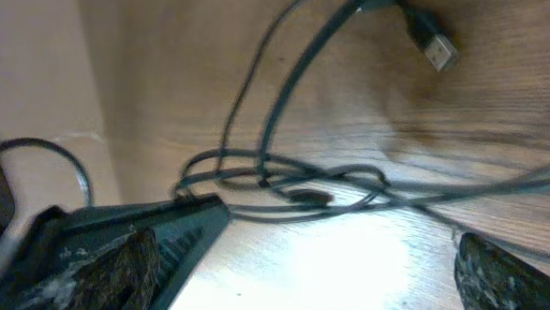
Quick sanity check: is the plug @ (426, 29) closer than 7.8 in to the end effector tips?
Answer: yes
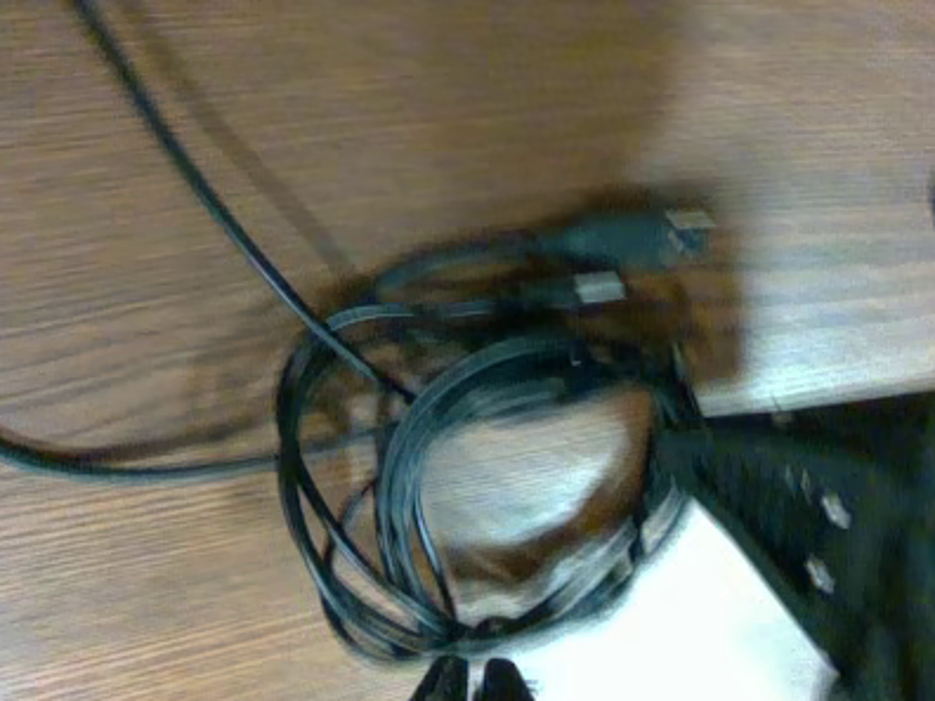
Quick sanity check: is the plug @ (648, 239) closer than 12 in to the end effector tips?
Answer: yes
